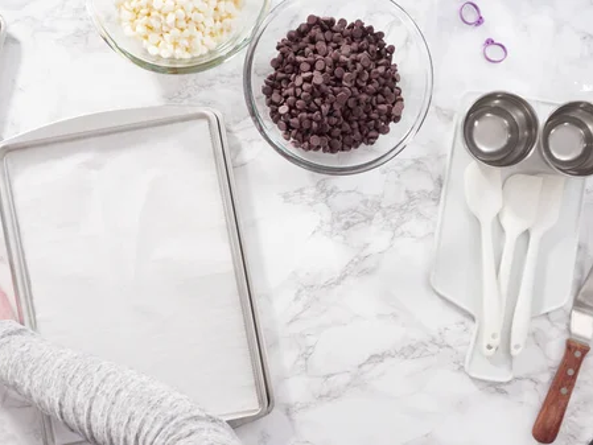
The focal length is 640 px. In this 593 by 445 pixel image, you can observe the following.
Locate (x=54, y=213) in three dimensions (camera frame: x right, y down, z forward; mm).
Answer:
(-380, -15, 992)

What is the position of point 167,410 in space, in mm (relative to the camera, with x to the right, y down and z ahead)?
(-161, 233, 792)

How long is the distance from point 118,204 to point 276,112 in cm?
29

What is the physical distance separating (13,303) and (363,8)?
740mm

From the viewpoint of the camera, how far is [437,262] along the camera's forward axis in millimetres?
1062

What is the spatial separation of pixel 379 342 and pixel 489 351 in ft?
0.56

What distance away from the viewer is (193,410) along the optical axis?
2.61 ft

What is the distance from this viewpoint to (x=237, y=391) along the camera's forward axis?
1.02 metres

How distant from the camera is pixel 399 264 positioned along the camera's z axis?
42.1 inches

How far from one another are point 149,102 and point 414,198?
0.46m

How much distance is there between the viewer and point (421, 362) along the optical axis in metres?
1.08

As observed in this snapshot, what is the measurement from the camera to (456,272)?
1068 mm

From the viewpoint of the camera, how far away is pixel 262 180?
1.05 metres

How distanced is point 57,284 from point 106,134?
0.82 feet

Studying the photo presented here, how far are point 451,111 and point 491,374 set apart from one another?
1.42ft

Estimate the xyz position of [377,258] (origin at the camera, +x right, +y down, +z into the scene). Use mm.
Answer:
(132, 59, 1067)

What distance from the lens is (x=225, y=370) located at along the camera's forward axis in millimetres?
1015

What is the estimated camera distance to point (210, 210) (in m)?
1.01
